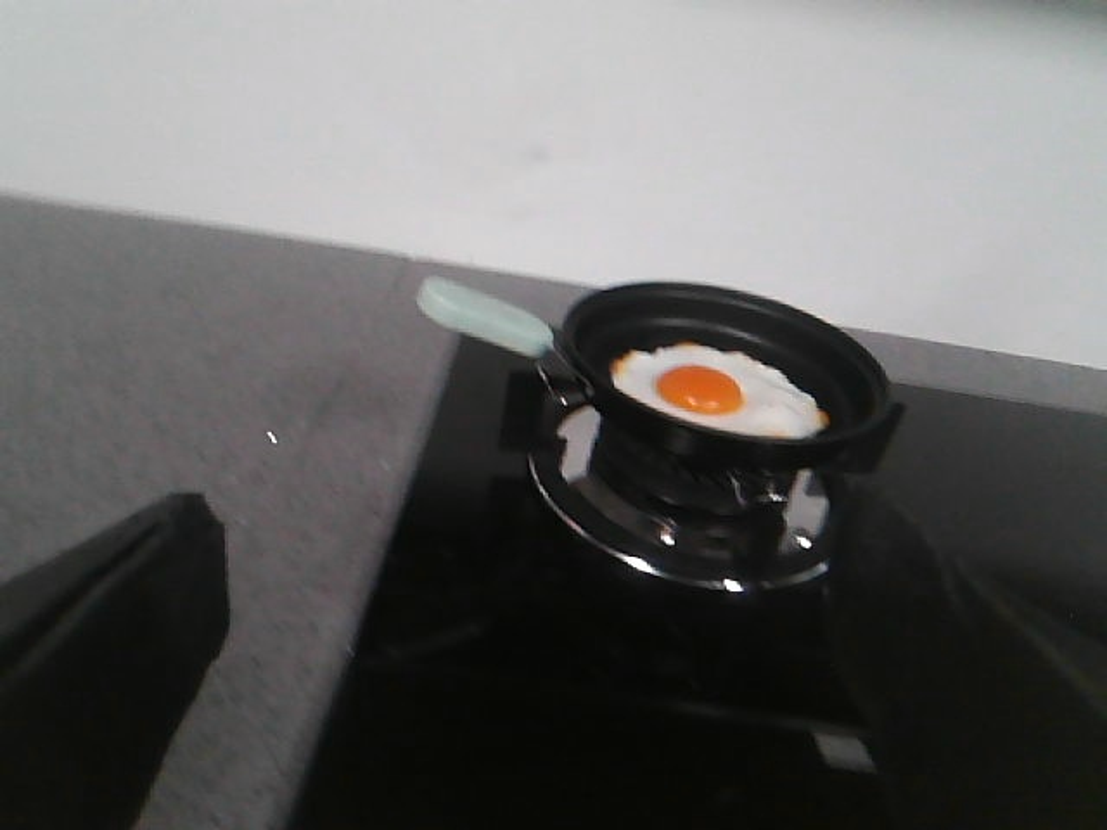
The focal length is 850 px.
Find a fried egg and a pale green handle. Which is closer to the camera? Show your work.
Fried egg: at (716, 391), depth: about 41.5 cm
Pale green handle: at (486, 317), depth: about 37.4 cm
Comparison: 37.4 < 41.5
Answer: pale green handle
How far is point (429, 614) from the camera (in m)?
0.360
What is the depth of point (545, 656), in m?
0.349
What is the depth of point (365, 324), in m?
0.588
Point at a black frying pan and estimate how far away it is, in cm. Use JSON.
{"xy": [692, 312], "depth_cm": 50.8}
